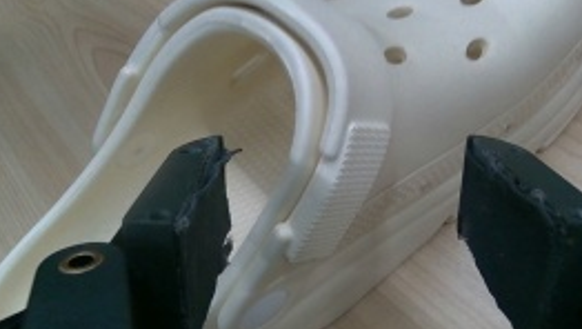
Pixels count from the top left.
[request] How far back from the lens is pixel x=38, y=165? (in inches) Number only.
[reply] 10.3
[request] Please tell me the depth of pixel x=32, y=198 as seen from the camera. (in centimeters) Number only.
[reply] 25.1
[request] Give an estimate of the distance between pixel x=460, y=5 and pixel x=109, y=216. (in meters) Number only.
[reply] 0.145
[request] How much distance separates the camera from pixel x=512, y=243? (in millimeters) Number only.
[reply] 80
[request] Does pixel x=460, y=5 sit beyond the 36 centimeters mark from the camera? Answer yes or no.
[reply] No.
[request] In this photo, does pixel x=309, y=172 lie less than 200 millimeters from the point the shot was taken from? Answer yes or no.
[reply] Yes.
